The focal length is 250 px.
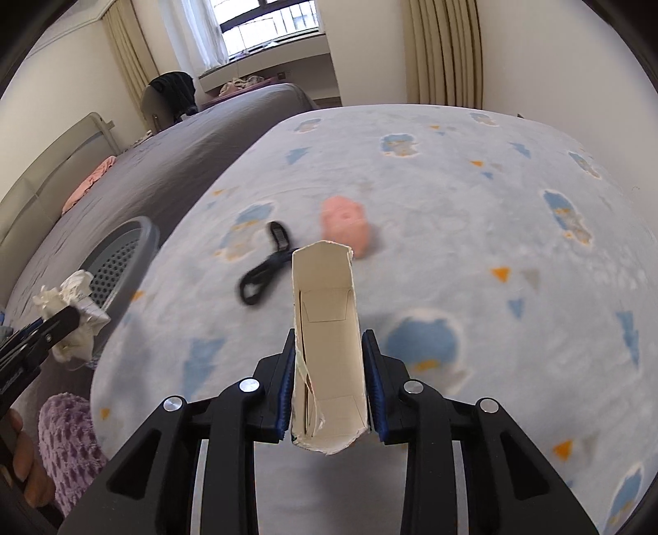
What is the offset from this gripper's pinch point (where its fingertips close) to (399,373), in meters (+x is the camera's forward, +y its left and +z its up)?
(-0.047, -0.023, 0.004)

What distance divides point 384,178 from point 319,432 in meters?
0.247

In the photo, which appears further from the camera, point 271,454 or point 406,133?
point 406,133

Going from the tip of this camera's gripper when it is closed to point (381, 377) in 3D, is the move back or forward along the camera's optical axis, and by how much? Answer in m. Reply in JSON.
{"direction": "back", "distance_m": 0.050}

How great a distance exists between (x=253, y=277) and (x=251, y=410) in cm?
12.2

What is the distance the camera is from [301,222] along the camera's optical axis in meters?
0.230

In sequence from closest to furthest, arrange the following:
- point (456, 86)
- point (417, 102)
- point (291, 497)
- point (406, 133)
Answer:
point (291, 497), point (406, 133), point (456, 86), point (417, 102)

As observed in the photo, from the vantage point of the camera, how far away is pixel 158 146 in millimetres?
705

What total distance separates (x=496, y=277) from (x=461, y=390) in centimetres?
8.6

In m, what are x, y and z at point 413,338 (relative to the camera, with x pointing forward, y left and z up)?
(0.143, -0.049, -0.034)

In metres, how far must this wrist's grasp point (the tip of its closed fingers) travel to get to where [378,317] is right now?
0.042

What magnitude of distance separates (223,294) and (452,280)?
175 mm

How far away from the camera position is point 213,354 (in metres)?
0.161

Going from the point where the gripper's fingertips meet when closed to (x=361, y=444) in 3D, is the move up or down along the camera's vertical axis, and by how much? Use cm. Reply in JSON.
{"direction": "down", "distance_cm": 4.9}

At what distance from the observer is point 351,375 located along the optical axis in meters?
0.080

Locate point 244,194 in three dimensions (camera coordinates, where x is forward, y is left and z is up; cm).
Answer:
(28.8, 10.8, 10.7)

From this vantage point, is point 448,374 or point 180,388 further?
point 180,388

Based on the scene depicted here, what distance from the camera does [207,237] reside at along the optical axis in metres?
0.249

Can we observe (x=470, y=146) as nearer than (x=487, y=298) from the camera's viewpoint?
No

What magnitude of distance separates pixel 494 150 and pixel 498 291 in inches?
9.66

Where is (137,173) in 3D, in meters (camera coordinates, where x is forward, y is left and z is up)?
(0.501, 0.537, 0.298)

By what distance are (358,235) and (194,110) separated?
211.2 cm

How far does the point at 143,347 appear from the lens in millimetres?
175

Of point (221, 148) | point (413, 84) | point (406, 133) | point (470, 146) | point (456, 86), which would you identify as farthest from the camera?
point (413, 84)

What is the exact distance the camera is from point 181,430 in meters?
0.052

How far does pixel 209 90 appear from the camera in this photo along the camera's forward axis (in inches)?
71.59

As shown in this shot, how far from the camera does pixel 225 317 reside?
17.9 cm
